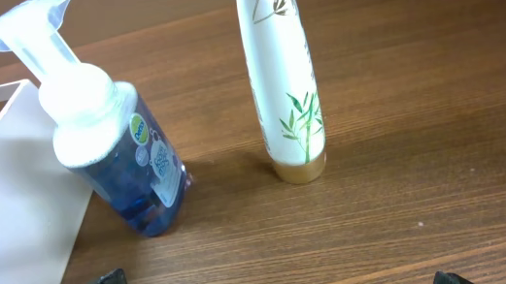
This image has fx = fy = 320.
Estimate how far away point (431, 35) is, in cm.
38.1
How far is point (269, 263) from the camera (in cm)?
23.0
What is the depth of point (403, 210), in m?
0.238
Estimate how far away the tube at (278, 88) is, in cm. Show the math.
Real span ~ 4.2 cm
Opposite edges: (253, 93), (316, 81)
Span in pixels = sqrt((316 - 253)**2 + (93 - 81)**2) = 64 px
Distance = focal length * real span / span in pixels = 320 * 4.2 / 64 = 21.0 cm
